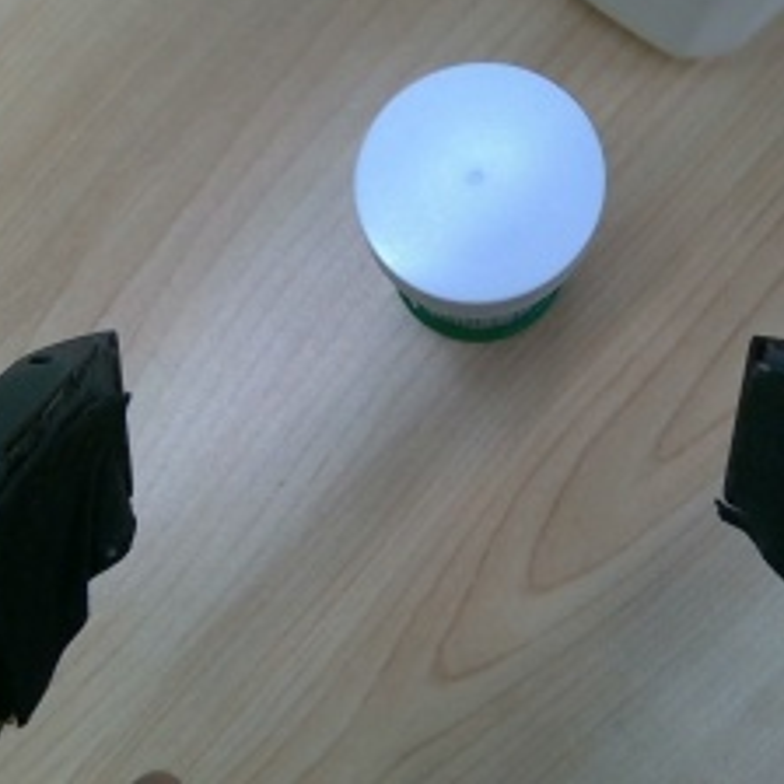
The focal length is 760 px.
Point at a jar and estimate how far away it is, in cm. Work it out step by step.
Position in the image: (484, 197)
Opposite edges: (371, 124), (575, 260)
Apparent size = √((575 − 371)² + (260 − 124)²) = 245 px
Actual size ≈ 4.0 cm
Depth = focal length × actual size ÷ apparent size = 760 × 4.0 ÷ 245 = 12.4 cm
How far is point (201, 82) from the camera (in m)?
0.191
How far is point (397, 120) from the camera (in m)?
0.125
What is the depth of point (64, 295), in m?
0.191
